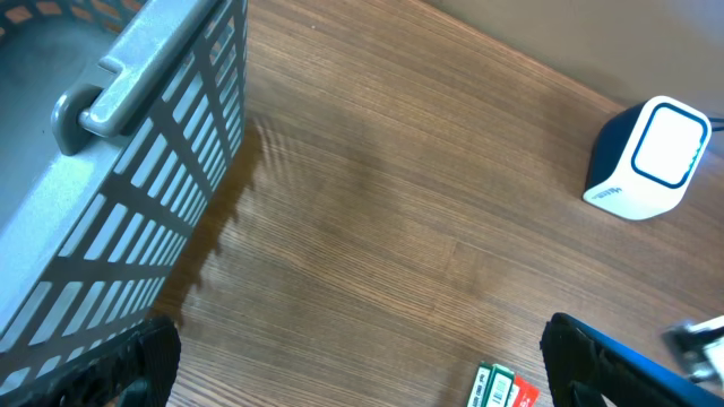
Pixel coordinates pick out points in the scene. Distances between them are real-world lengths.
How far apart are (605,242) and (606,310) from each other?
0.269 ft

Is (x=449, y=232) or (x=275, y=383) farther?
(x=449, y=232)

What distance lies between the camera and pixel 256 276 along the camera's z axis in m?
0.366

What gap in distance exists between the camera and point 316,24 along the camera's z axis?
1.451ft

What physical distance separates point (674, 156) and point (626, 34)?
0.150m

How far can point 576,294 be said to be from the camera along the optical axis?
42.9 cm

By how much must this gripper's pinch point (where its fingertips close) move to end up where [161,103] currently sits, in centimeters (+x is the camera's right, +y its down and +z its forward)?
(-8.1, -7.5, 5.3)

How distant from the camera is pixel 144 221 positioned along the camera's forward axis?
19.0cm

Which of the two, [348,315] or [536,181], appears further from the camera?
[536,181]

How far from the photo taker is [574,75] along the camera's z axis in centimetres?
50.0

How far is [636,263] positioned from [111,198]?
54.4 centimetres

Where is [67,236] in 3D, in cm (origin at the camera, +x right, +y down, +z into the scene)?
(-8.9, 1.0, 10.9)

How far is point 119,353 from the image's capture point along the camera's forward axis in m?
0.074

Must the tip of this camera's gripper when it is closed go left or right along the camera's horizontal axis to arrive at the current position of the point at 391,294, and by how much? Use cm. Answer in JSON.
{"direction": "right", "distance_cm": 3.2}

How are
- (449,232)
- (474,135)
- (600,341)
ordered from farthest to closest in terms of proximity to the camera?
1. (474,135)
2. (449,232)
3. (600,341)

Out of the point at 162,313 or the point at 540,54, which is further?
the point at 540,54

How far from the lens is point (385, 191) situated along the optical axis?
411mm

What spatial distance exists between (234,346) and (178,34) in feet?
0.998

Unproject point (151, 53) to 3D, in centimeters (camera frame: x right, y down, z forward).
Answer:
(-6.5, -4.7, 11.2)

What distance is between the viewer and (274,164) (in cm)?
39.4

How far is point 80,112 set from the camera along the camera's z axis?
0.100 m

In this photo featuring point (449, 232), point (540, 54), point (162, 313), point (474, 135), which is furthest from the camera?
point (540, 54)

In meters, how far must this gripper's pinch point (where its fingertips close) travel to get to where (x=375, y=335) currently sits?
0.298

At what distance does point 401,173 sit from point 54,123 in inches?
13.63

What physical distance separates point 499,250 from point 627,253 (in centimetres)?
17.6

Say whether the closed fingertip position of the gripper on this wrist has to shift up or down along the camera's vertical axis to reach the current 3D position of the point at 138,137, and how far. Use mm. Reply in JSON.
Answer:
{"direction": "up", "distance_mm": 60}

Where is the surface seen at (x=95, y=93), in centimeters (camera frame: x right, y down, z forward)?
(-7.5, -3.1, 10.2)
